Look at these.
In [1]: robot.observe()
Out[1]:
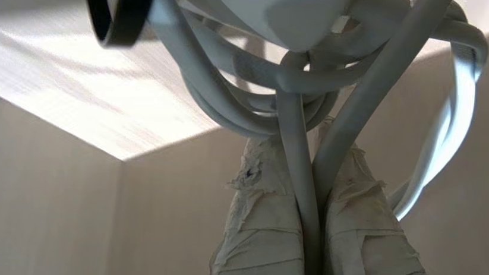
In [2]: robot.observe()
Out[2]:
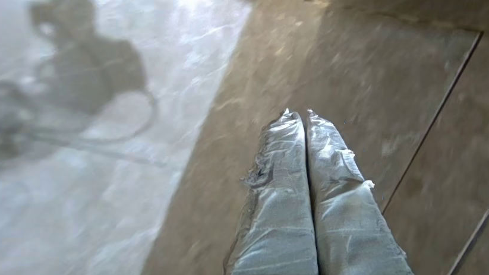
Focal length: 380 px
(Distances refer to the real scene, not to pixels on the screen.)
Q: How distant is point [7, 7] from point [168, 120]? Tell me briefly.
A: The Euclidean distance from point [168, 120] to point [7, 7] measures 29.3 centimetres.
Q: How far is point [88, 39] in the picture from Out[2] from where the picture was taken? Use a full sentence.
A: The range from the camera to point [88, 39] in the picture from Out[2] is 61.8 centimetres.
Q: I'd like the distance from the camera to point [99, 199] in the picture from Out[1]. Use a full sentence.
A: Point [99, 199] in the picture from Out[1] sits 23.9 centimetres from the camera.
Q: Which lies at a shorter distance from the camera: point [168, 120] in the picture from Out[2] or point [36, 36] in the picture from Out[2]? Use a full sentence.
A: Between point [168, 120] in the picture from Out[2] and point [36, 36] in the picture from Out[2], the lens is nearest to point [36, 36] in the picture from Out[2].
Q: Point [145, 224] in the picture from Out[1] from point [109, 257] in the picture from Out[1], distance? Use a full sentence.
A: Point [109, 257] in the picture from Out[1] lies at a distance from point [145, 224] in the picture from Out[1] of about 2.8 centimetres.
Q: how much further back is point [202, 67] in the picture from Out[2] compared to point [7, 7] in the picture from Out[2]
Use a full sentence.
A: The distance from the camera to point [202, 67] in the picture from Out[2] minus the distance to point [7, 7] in the picture from Out[2] comes out to 15.2 centimetres.
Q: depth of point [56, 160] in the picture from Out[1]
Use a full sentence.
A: Point [56, 160] in the picture from Out[1] sits 22.2 centimetres from the camera.
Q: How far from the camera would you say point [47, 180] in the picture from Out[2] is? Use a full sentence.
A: Point [47, 180] in the picture from Out[2] appears at a camera distance of 67.2 centimetres.
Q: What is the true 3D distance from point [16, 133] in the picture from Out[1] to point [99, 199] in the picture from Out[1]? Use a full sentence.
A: distance from point [16, 133] in the picture from Out[1] to point [99, 199] in the picture from Out[1] is roughly 6.0 centimetres
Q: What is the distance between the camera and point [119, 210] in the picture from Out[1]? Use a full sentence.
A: Point [119, 210] in the picture from Out[1] sits 24.4 centimetres from the camera.
